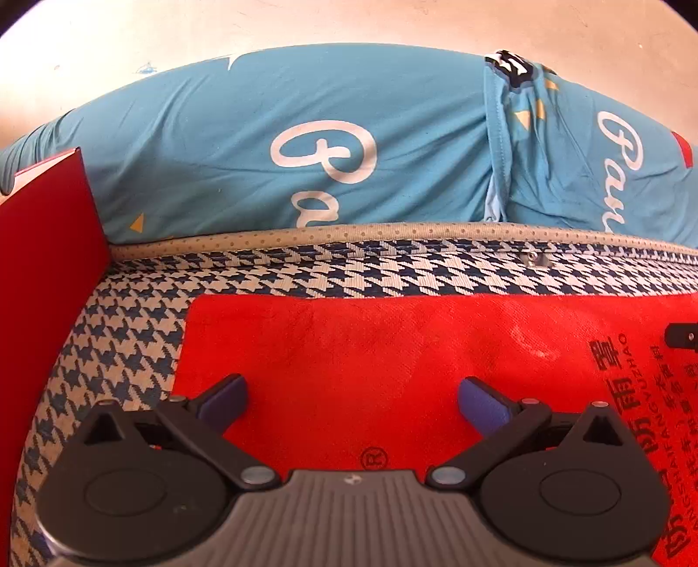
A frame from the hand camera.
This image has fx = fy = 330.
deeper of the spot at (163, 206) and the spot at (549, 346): The spot at (163, 206).
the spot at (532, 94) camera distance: 20.9 cm.
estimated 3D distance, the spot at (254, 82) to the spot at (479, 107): 18.7 cm.
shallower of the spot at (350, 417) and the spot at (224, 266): The spot at (350, 417).
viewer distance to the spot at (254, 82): 21.4 cm.
